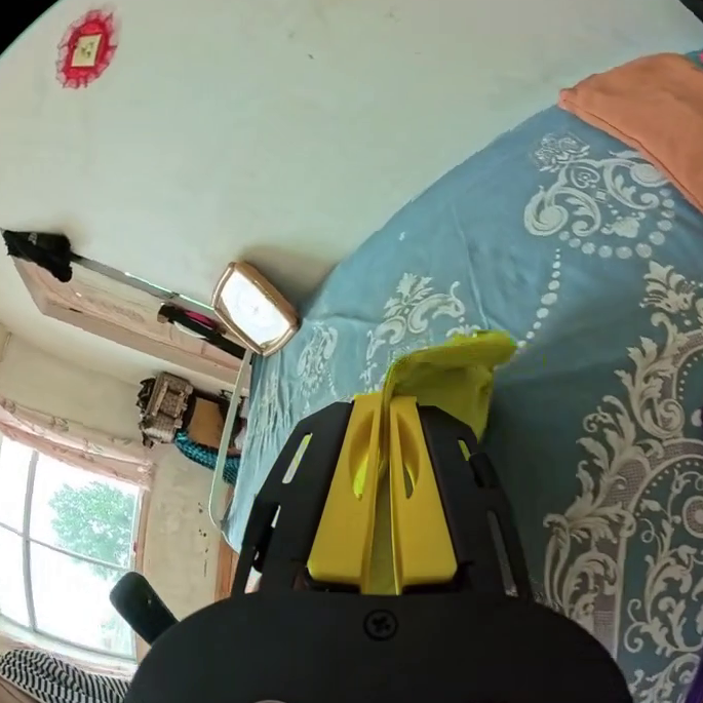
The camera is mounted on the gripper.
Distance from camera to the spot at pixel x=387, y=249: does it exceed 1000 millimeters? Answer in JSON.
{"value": false}
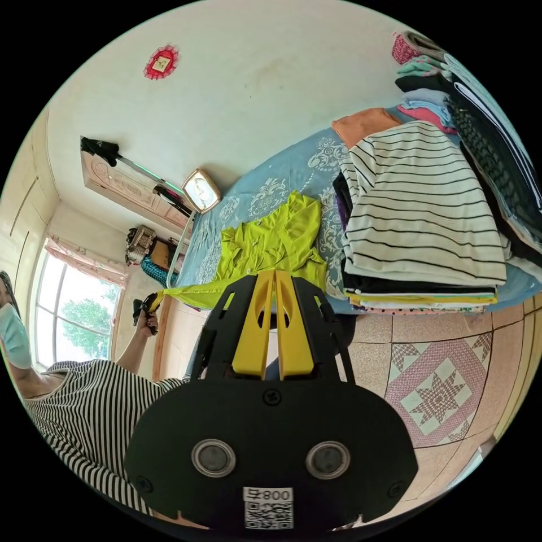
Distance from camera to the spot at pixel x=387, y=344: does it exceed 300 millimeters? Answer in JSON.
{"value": true}
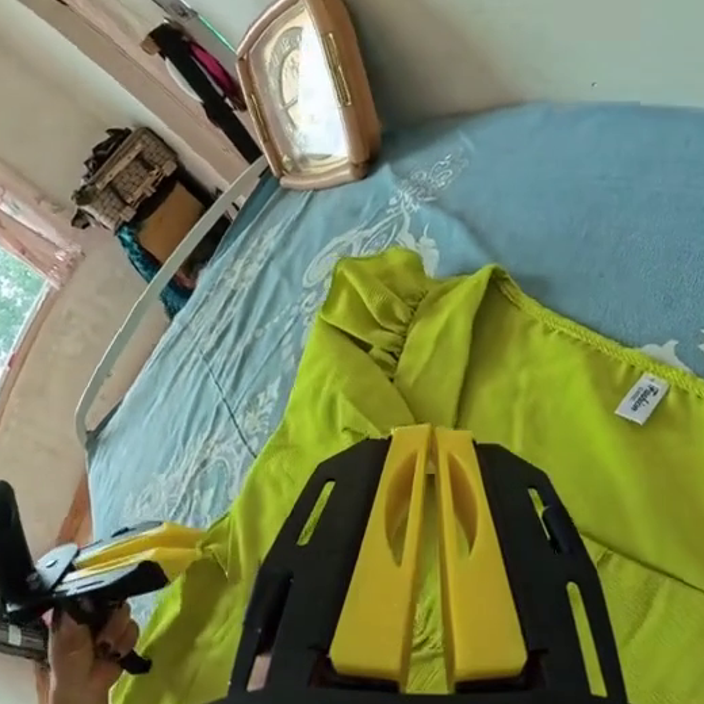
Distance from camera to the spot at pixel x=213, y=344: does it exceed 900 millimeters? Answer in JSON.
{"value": false}
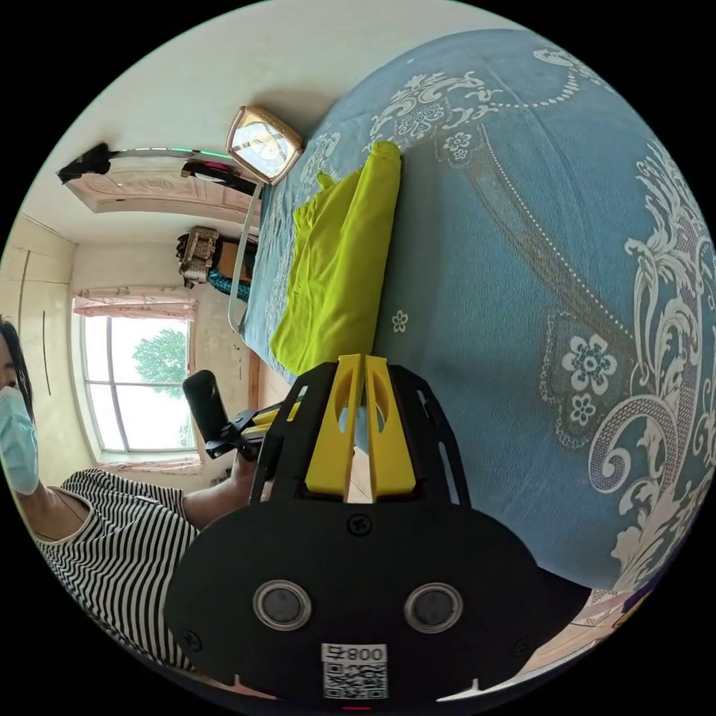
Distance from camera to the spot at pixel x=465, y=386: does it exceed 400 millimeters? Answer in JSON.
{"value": false}
